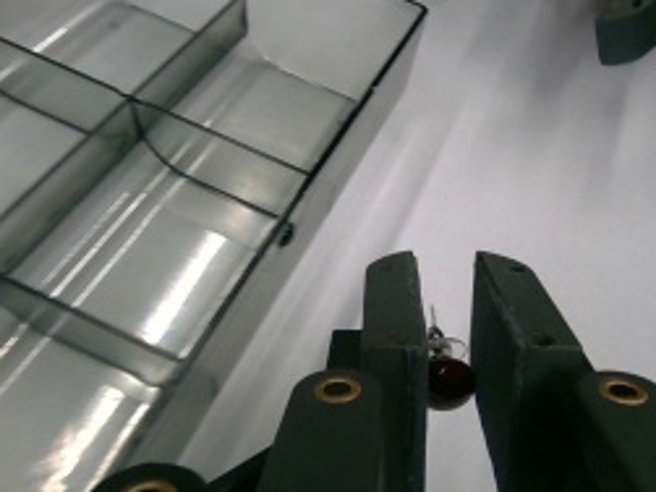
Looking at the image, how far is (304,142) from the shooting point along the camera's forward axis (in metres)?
0.196

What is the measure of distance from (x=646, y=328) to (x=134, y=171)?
0.166 meters

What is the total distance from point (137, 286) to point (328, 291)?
0.052 m

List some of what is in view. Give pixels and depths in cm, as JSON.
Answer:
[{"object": "small bead", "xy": [445, 378], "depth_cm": 8.9}]

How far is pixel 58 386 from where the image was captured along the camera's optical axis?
0.144 metres

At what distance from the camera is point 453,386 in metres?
0.089

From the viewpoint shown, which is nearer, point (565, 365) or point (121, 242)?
point (565, 365)

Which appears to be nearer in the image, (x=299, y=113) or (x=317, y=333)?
(x=317, y=333)

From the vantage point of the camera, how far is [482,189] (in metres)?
0.193

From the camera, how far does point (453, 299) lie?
16.8 cm

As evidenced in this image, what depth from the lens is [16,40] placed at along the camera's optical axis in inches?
7.90

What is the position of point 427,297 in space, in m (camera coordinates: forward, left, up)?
(0.168, -0.030, -0.015)

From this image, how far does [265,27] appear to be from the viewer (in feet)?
0.670

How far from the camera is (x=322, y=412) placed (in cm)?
6.4

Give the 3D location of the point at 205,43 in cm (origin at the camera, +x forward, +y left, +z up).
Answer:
(19.0, 3.9, 6.5)

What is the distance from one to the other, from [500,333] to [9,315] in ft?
0.415

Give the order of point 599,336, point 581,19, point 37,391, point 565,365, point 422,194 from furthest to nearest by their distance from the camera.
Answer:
1. point 581,19
2. point 422,194
3. point 599,336
4. point 37,391
5. point 565,365

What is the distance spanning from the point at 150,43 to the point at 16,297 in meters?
0.114
